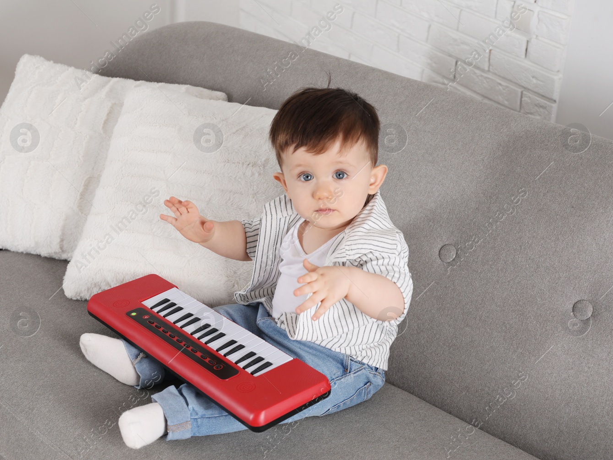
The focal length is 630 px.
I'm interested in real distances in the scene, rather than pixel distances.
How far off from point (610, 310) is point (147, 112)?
98cm

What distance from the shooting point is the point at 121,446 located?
0.94 metres

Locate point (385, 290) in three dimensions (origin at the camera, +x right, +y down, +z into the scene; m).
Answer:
(0.12, 0.09, 0.93)

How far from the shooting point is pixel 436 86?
1.30 meters

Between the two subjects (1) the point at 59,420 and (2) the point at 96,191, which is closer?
(1) the point at 59,420

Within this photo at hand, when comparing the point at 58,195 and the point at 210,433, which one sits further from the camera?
the point at 58,195

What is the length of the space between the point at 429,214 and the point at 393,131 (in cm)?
19

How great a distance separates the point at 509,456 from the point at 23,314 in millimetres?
926

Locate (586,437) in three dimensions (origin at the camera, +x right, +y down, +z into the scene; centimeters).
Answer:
(44, 33, 100)

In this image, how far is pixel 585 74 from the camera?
1.33 m

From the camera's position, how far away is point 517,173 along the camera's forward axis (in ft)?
3.67

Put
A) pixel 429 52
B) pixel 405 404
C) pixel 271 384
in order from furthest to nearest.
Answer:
pixel 429 52 > pixel 405 404 > pixel 271 384

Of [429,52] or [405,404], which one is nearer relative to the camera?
[405,404]

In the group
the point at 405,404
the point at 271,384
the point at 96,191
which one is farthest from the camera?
the point at 96,191

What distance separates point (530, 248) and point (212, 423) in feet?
1.97

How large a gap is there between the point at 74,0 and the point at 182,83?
1.16 m

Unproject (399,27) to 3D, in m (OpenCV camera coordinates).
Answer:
(0.26, -0.56, 1.76)

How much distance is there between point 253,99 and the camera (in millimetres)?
1499

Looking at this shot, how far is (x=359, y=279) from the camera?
0.88 meters

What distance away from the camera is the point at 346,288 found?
0.86 metres

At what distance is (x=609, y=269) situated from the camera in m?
1.01

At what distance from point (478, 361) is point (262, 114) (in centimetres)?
66

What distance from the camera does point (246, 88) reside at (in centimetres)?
152
